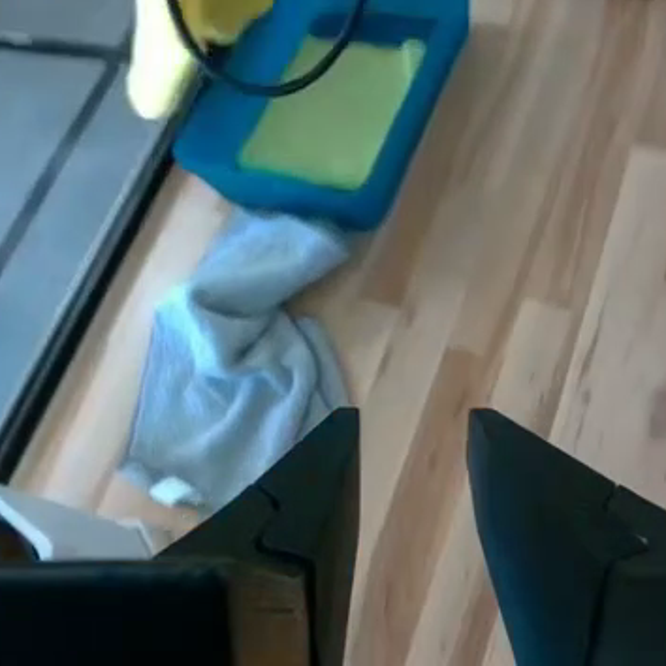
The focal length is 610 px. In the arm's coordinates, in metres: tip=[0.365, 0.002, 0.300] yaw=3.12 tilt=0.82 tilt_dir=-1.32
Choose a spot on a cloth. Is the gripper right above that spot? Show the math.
Cloth: at (243, 386)
Going straight down, the gripper lands at: (523, 561)
Error right in the picture ≈ -0.190 m
Error up in the picture ≈ 0.125 m
Picture right, in the arm's axes = (cos(yaw), sin(yaw)) = (cos(3.12), sin(3.12)) = (-1.000, 0.022)
Picture up, in the arm's axes = (-sin(yaw), cos(yaw)) = (-0.022, -1.000)
Move = error right * picture right + error up * picture up = -0.190 * (-1.000, 0.022) + 0.125 * (-0.022, -1.000) = (0.187, -0.129) m
Goal = tip + move = (0.365, 0.002) + (0.187, -0.129) = (0.552, -0.127) m
Distance to move = sqrt(0.187^2 + (-0.129)^2) = 0.227 m
Lined up (within 0.02 m)? 0.227 >= 0.02, so no
